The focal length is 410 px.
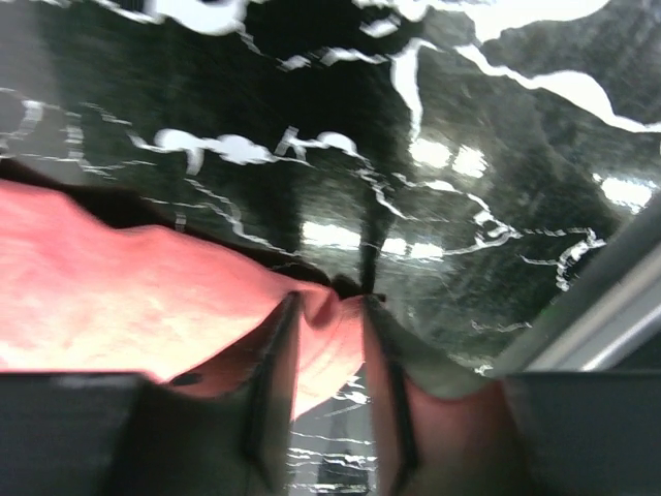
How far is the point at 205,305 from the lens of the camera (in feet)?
0.487

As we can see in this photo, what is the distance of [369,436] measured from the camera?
0.244 m

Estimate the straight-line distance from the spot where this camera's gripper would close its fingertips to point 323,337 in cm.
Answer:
2.0

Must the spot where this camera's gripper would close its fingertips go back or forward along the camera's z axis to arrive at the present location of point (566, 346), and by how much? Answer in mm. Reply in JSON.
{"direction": "forward", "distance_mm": 27}

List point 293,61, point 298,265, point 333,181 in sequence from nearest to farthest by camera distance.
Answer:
point 293,61
point 333,181
point 298,265

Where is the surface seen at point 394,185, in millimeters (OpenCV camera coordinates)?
(17, -19, 117)

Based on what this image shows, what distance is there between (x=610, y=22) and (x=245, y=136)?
88 millimetres

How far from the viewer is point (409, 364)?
84 millimetres

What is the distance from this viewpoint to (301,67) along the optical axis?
0.308 feet

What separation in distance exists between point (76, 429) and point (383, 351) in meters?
0.069

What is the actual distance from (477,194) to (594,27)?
48 mm

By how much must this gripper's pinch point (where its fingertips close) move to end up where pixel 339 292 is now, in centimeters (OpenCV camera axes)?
(0.3, -0.4, 0.1)

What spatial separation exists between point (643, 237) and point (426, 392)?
0.116 meters

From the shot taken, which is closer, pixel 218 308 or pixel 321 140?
pixel 321 140

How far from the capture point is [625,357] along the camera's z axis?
7.05 inches

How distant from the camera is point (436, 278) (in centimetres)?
14.5

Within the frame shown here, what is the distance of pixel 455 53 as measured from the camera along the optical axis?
0.300 feet

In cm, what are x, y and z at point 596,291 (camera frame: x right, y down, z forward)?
(9.9, 1.5, 15.1)

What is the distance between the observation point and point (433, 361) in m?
0.086

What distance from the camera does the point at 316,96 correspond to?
9.8 cm

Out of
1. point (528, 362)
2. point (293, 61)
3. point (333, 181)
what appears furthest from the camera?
point (528, 362)

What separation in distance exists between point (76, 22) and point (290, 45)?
0.046m

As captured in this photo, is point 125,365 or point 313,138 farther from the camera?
point 125,365

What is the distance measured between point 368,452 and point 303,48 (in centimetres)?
24.7

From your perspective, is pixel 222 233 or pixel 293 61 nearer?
pixel 293 61

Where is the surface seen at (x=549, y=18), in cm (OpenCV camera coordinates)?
(4.7, -5.1, 8.7)

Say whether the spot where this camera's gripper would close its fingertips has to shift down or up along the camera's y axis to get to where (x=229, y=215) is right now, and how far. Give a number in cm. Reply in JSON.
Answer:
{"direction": "up", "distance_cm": 3.1}
